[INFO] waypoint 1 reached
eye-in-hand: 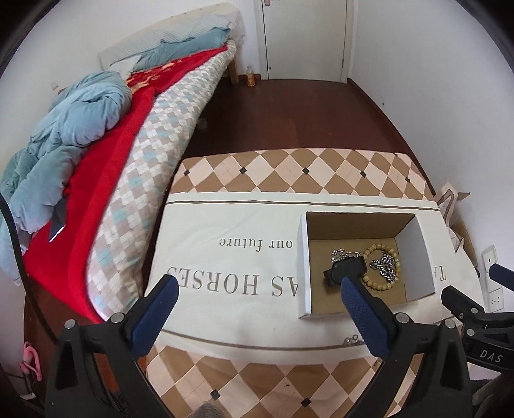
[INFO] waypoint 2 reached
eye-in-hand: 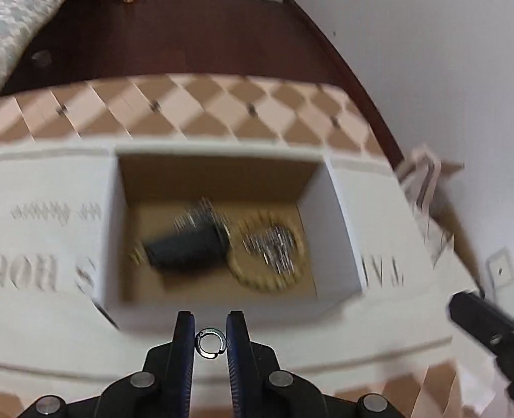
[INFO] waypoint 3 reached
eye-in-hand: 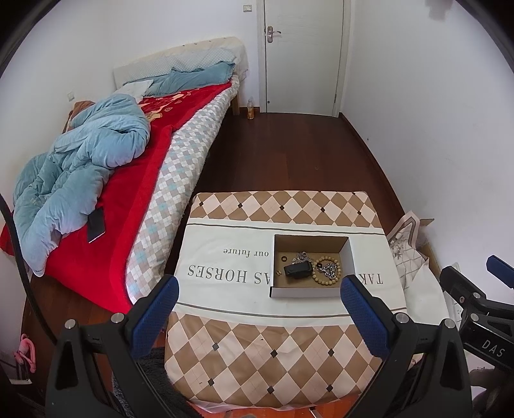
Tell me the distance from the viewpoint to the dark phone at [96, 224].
0.464 m.
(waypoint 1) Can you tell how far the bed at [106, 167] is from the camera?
0.358 m.
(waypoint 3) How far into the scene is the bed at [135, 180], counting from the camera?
0.587 m.
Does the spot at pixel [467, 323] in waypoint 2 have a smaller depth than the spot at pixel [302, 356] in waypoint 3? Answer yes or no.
Yes.
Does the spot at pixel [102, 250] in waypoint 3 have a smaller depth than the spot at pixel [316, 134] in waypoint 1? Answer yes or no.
Yes.
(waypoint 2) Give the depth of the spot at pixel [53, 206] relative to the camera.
0.247 m.
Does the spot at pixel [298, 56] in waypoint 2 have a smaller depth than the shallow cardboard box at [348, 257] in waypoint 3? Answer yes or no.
No.
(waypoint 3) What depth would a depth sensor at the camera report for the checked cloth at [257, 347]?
0.336 m.
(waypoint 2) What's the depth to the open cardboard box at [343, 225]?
0.233 m.
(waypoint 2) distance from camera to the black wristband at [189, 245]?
0.208 m.
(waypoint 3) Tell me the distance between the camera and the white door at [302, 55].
1.461 m.
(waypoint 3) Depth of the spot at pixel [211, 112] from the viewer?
1.012 m.
